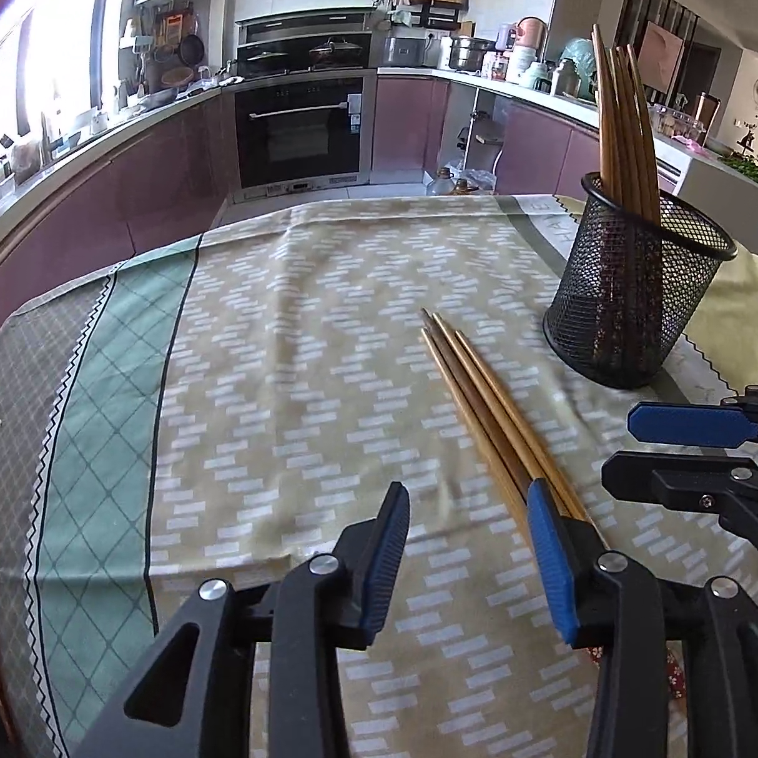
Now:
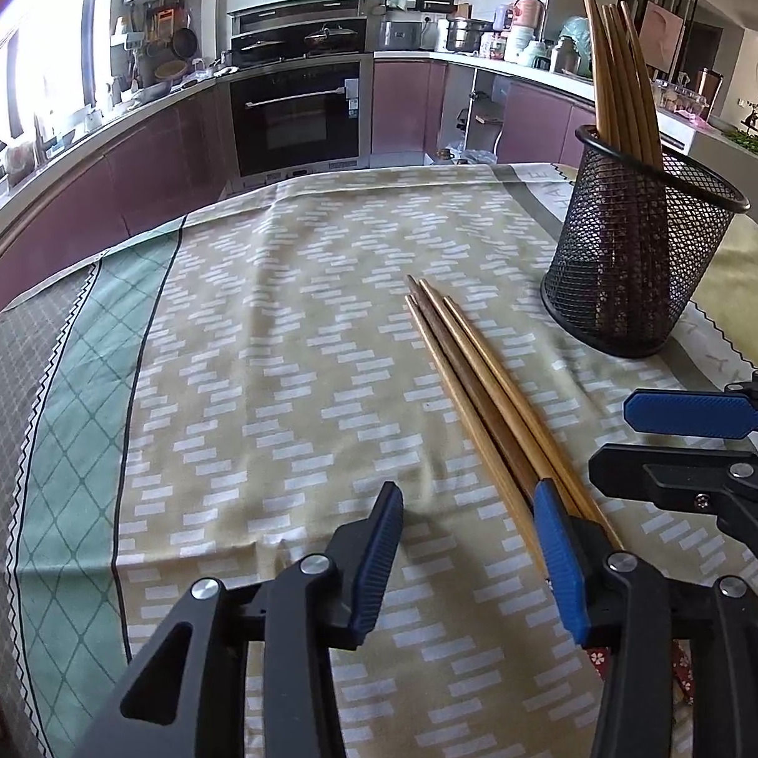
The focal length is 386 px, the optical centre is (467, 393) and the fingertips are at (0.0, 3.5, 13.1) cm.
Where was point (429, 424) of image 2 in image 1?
[445, 449]
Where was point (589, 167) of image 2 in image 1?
[592, 215]
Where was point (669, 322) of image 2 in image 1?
[661, 355]
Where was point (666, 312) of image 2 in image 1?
[658, 347]
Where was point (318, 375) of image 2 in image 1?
[343, 402]
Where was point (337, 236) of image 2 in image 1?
[353, 266]
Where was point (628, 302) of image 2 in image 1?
[624, 338]
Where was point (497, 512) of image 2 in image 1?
[506, 527]
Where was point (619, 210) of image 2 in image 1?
[618, 253]
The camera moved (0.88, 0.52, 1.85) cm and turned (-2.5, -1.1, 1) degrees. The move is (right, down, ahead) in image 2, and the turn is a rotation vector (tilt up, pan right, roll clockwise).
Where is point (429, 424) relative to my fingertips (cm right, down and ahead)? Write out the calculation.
Same point in image 1: (445, 449)
Lens distortion: small
Corrected for the turn = (445, 449) rotated by (2.5, 1.1, -1) degrees = (453, 432)
Disparity in x = 453 - 429 = 24 px
Pixels from centre = 453 - 467 = -14 px
Depth = (focal length × move right - pixels from centre × move ahead) / disparity = (386 × 0.88 - (-14) × 1.85) / 24 = (339.68 - (-25.9)) / 24 = 365.58 / 24 = 15.2 cm
Right of the camera = (x - centre x) × depth / focal length = (429 - 467) × 15.2 / 386 = -1.5 cm
Down from the camera = (y - centre y) × depth / focal length = (424 - 393) × 15.2 / 386 = 1.2 cm
Offset = (right, down, depth) - fingertips = (-1.5, 1.2, 15.2) - (0.0, 3.5, 13.1) = (-1.5, -2.3, 2.1) cm
Between the fingers? no
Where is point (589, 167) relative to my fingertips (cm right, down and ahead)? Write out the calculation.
Same point in image 1: (592, 215)
Lens distortion: too large to triangulate
Estimated depth ≈ 14.2 cm
Right of the camera ≈ 5.3 cm
Down from the camera ≈ -9.9 cm
Offset = (right, down, depth) - fingertips = (5.3, -9.9, 14.2) - (0.0, 3.5, 13.1) = (5.3, -13.4, 1.1) cm
Between the fingers? no
